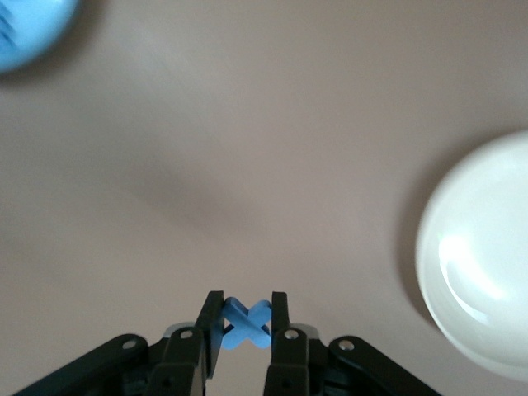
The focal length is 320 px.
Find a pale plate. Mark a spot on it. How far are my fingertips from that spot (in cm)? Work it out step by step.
Where the fingertips would meet: at (246, 322), depth ~ 16.4 cm
Pale plate: at (487, 272), depth ~ 28.0 cm
Forward = object depth - fingertip depth = 28.0 - 16.4 = 11.6 cm
Right of the fingertips ~ 20.5 cm
Down from the fingertips ~ 0.1 cm
Straight-line distance = sqrt(forward**2 + right**2 + down**2) = sqrt(11.6**2 + 20.5**2 + 0.1**2) = 23.6 cm
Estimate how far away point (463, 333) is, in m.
0.273
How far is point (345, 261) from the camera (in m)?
0.292
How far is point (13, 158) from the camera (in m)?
0.301
